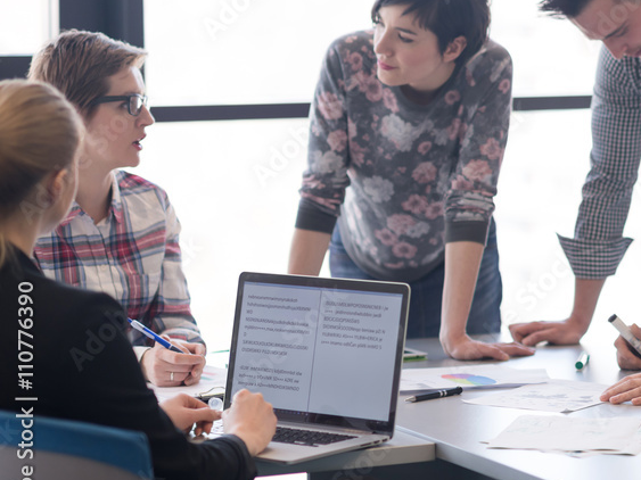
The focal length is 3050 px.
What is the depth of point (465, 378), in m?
5.691
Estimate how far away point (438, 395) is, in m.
5.524
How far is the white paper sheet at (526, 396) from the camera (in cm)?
551.4
